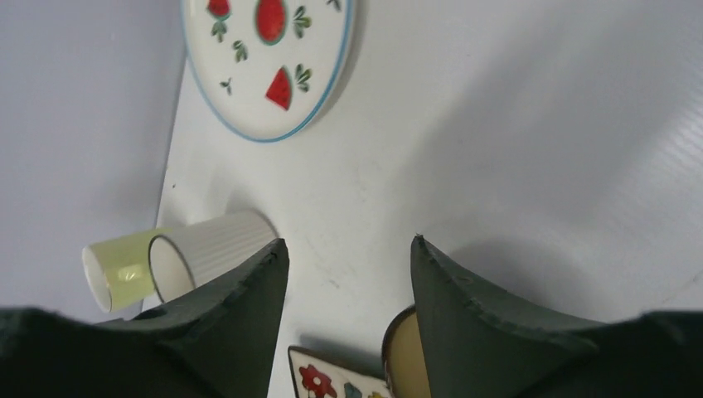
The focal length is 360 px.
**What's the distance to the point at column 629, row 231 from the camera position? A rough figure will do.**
18 centimetres.

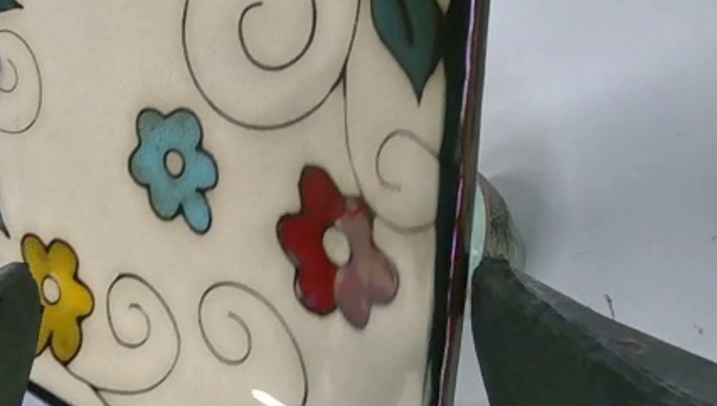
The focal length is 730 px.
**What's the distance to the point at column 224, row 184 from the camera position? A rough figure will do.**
19 centimetres.

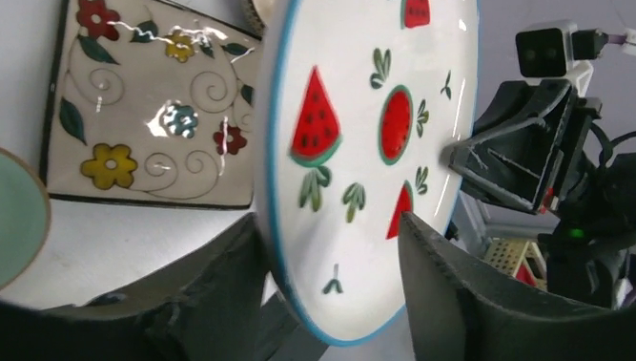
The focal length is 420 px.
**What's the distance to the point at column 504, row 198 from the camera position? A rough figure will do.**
30 centimetres.

